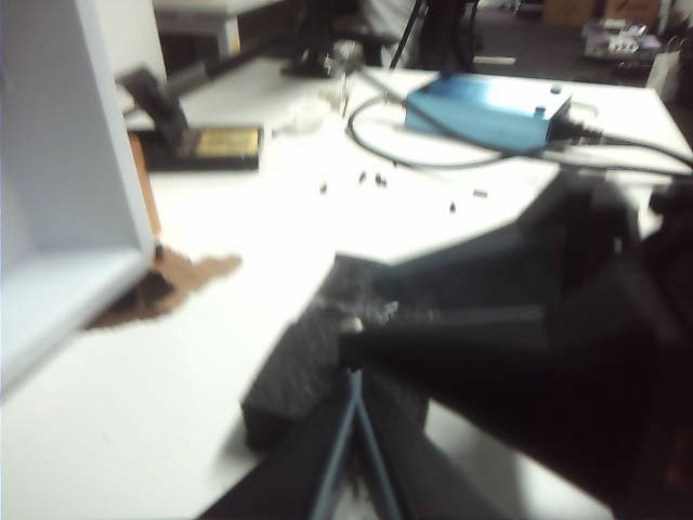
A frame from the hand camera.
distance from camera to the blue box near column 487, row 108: 44 cm
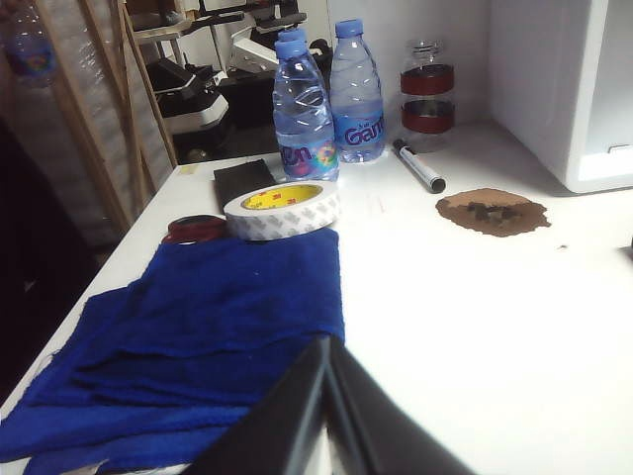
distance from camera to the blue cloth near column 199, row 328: 33 cm
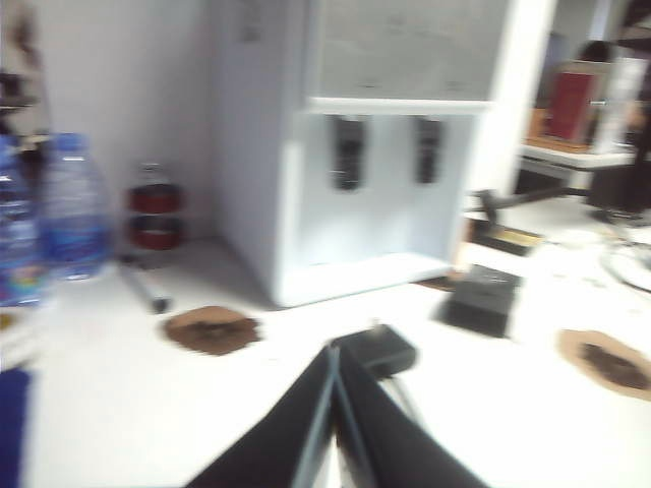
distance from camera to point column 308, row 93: 42 cm
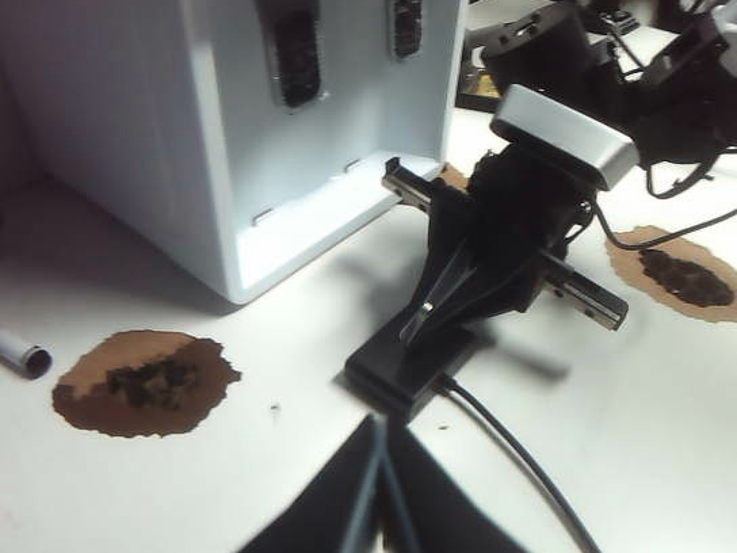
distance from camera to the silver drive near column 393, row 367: 37 cm
